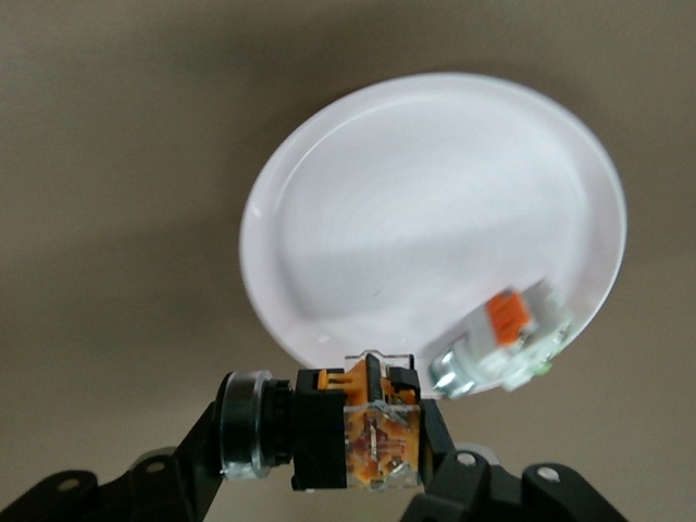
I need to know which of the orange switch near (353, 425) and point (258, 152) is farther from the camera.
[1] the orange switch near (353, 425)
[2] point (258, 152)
2

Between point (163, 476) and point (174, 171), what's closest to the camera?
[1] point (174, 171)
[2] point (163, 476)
2

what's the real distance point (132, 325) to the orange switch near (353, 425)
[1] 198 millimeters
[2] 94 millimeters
1

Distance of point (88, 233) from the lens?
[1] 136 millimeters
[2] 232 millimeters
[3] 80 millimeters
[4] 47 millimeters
2

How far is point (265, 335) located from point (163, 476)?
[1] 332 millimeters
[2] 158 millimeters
2

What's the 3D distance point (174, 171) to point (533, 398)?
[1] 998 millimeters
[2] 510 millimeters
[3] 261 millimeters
3

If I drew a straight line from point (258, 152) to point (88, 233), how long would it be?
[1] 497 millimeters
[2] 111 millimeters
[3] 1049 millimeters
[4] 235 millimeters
2

